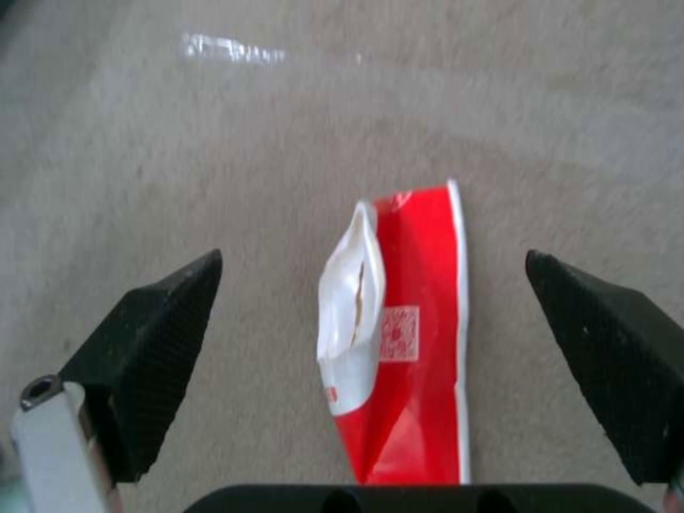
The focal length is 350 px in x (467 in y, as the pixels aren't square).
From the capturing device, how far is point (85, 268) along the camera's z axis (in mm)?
298

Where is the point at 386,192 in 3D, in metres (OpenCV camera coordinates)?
(0.030, -0.032, 0.240)

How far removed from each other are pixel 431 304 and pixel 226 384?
0.136 m

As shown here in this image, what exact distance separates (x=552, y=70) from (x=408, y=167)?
4.33 inches

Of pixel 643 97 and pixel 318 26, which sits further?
pixel 318 26

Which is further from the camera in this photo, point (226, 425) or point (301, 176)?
point (301, 176)

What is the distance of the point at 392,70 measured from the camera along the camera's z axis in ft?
0.899

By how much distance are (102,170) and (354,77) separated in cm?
25.4

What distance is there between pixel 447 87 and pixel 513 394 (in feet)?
0.543

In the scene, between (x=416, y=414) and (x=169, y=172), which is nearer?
(x=416, y=414)

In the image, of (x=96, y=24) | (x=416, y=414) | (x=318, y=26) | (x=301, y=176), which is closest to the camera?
(x=416, y=414)

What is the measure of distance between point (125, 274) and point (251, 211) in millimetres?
117

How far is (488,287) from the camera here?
20.1 cm

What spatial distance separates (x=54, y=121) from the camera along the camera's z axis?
390mm

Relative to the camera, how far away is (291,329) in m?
0.226

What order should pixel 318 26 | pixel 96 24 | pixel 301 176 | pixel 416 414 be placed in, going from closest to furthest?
pixel 416 414 < pixel 301 176 < pixel 318 26 < pixel 96 24

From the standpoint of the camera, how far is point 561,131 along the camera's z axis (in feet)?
0.722

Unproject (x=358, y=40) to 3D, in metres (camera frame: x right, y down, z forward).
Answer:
(0.014, -0.137, 0.296)

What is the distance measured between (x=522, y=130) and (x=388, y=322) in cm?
13.1

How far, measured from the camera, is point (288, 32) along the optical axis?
1.065 feet

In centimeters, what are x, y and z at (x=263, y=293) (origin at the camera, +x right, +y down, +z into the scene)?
(-5.5, 2.0, 23.9)

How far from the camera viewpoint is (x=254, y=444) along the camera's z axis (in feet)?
0.685

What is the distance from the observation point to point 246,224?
0.263 metres
